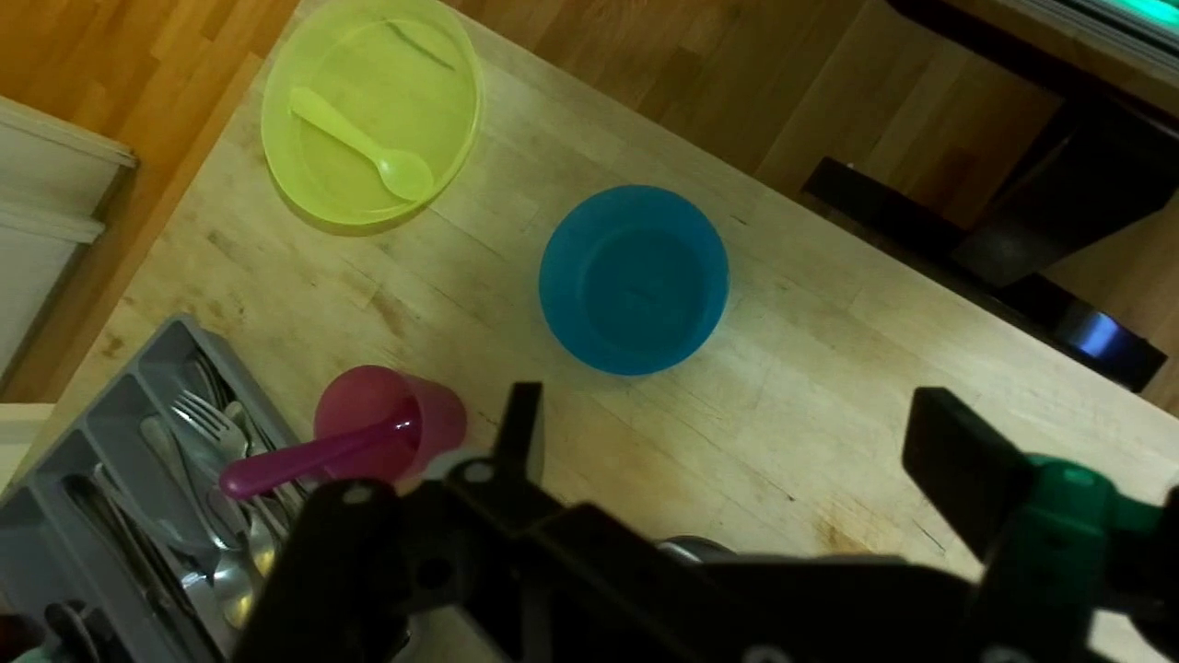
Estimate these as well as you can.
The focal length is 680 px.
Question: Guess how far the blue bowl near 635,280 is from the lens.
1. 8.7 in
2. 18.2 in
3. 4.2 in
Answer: 2

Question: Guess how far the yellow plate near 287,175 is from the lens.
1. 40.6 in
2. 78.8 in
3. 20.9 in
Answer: 3

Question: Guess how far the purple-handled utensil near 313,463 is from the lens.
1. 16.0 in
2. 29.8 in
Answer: 1

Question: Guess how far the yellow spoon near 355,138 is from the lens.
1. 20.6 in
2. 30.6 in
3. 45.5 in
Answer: 1

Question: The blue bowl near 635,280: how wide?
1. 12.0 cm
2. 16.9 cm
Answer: 1

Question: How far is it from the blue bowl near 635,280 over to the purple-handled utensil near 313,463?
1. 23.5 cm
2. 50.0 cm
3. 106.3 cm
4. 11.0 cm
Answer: 1

